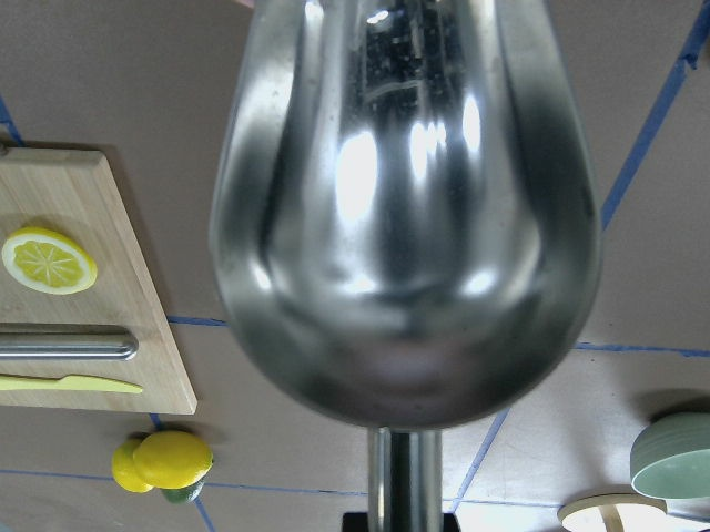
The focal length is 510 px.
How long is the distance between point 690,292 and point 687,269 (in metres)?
0.028

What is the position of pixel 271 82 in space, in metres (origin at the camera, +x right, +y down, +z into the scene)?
(-0.016, -0.034, 0.095)

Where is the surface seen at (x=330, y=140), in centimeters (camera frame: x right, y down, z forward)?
(-0.5, -2.1, 8.9)

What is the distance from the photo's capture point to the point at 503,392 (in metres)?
0.098

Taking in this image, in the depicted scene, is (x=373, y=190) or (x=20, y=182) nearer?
(x=373, y=190)

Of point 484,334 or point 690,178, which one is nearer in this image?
point 484,334

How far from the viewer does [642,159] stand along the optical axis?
321 mm

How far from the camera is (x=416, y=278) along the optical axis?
8.7 cm

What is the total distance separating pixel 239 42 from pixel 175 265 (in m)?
0.196

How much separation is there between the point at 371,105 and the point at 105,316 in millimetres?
416

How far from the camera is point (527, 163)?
0.093 meters

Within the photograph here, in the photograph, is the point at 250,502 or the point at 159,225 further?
the point at 250,502

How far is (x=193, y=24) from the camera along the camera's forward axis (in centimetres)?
27.2

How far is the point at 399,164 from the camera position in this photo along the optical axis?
0.283 ft

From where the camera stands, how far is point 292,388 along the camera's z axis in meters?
0.103

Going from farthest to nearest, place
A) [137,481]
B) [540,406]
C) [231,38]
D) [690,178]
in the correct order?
[137,481]
[540,406]
[690,178]
[231,38]

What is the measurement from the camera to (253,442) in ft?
2.107

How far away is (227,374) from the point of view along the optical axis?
52.6 centimetres

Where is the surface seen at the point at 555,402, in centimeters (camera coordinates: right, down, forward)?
(20.9, 14.6, 53.8)

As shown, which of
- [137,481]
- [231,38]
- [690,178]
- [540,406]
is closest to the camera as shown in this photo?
[231,38]

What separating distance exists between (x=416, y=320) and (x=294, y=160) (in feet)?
0.117

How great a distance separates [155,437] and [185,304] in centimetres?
25.3

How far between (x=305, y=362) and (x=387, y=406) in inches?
0.68
